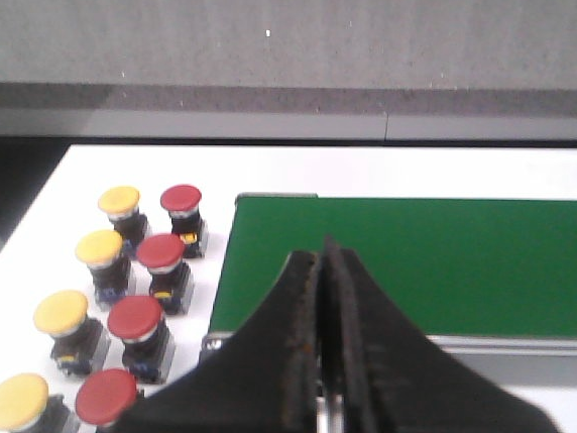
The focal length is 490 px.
Tell me if the red button at (136, 314) would slide into a 0.7in opening without touching the sides.
No
